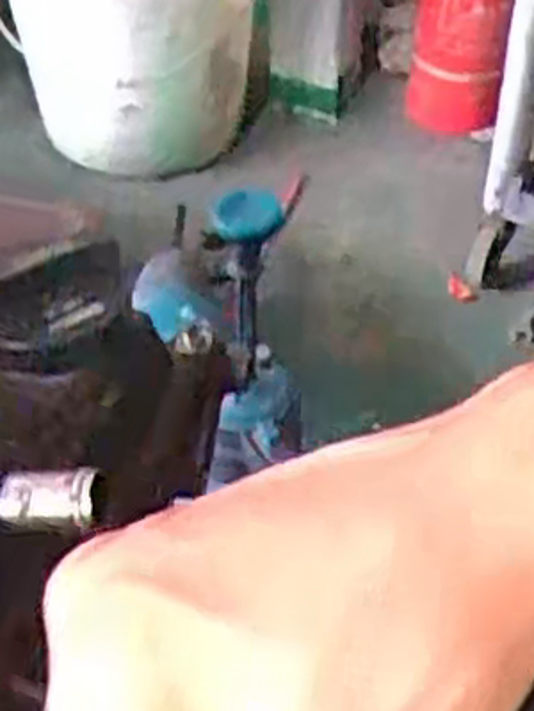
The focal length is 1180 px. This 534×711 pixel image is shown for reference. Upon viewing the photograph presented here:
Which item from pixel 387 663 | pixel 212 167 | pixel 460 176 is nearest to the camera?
pixel 387 663

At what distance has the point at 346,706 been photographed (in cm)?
18.1

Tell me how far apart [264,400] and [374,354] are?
595 mm

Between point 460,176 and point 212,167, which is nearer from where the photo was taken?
point 212,167

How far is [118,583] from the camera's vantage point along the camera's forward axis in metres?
0.199

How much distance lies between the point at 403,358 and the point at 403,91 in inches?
17.79

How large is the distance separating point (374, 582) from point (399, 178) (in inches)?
58.65

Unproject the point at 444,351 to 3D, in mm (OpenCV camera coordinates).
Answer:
(206, -5, 1359)

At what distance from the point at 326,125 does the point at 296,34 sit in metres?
0.137

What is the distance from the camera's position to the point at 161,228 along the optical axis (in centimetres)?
156.6

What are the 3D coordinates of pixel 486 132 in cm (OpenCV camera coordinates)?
(31.3, -31.8, 165.7)

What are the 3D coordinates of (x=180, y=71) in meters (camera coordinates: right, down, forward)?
(-0.098, -0.327, 1.368)

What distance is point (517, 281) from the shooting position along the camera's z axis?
1.480 metres

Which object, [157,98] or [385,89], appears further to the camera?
[385,89]

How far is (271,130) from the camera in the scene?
1543mm

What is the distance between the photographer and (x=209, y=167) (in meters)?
1.502

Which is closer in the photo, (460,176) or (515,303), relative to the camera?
(515,303)

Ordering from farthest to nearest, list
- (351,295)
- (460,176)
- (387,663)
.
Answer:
(460,176) > (351,295) > (387,663)

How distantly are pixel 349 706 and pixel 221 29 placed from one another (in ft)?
4.155

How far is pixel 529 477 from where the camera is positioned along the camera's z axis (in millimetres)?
194

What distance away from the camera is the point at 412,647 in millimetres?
183

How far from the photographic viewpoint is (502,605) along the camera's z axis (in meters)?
0.186

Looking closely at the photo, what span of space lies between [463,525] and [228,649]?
0.138 feet
